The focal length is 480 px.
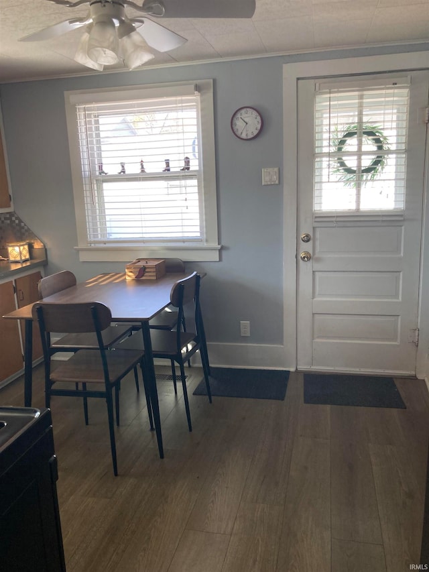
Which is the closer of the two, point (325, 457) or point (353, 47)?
point (325, 457)

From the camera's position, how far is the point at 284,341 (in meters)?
3.62

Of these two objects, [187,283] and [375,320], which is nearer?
[187,283]

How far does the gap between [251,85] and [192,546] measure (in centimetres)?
284

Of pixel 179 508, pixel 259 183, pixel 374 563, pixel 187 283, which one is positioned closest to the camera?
pixel 374 563

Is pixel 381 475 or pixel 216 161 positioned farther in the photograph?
pixel 216 161

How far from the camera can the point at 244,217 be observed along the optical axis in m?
3.51

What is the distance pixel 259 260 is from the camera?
3.55 m

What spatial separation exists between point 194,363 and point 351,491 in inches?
71.3

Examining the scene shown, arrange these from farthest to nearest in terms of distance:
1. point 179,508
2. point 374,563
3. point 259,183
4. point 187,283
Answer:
point 259,183, point 187,283, point 179,508, point 374,563

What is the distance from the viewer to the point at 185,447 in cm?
265

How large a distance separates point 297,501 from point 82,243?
2.58 metres

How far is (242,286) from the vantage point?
3623 millimetres

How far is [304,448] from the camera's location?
259 cm

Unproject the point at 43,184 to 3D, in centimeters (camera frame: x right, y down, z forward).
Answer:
(-136, -81, 383)

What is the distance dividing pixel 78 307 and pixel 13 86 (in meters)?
2.33

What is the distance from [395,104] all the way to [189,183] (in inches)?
59.0

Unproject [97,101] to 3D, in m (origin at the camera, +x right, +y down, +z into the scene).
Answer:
(-0.87, -1.37, 3.56)

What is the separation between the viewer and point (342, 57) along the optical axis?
3.16 metres

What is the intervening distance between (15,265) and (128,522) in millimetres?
2289

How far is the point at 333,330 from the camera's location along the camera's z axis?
3.54m

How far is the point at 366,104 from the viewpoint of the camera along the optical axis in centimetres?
318

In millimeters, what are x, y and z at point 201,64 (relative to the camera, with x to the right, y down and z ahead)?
(-92, -1561, 3369)
